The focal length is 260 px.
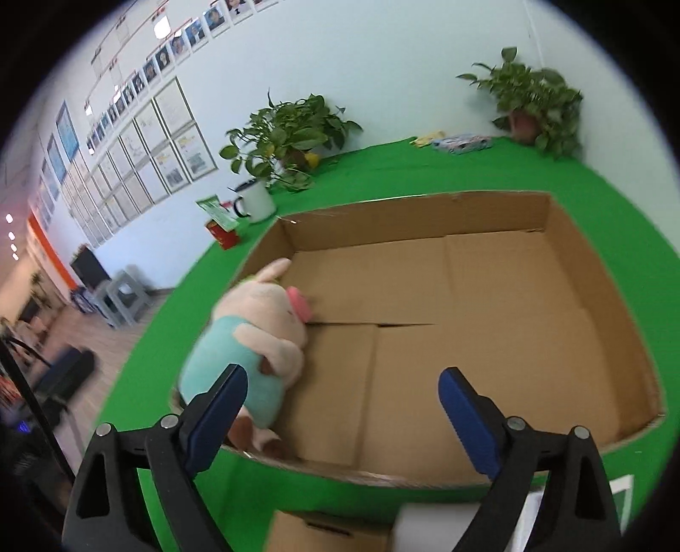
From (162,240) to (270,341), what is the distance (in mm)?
2109

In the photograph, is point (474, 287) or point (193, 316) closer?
point (474, 287)

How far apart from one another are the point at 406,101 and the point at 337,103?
284mm

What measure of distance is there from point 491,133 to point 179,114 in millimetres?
1545

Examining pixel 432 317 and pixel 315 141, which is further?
pixel 315 141

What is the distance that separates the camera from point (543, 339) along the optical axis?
0.209 meters

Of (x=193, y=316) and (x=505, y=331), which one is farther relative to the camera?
(x=193, y=316)

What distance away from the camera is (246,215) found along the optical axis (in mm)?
643

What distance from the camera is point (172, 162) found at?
47.01 inches

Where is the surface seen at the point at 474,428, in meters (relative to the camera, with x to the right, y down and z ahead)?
(0.045, 0.046, 0.072)

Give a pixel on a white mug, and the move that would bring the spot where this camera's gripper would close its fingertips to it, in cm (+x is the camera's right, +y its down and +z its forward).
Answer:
[255, 199], offset (-23.2, -28.8, 50.4)

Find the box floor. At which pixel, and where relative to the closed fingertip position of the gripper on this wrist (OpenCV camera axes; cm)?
(489, 323), offset (15.6, -0.6, 11.8)

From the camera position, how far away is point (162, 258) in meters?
1.886

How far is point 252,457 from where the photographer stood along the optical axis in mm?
150

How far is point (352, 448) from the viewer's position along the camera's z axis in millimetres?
201

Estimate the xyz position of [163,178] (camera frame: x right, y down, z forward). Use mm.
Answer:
(-1171, -762, 1284)

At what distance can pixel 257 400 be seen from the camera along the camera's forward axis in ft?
0.629

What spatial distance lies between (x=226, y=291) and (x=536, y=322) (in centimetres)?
35.9

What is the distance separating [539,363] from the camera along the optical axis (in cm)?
19.5
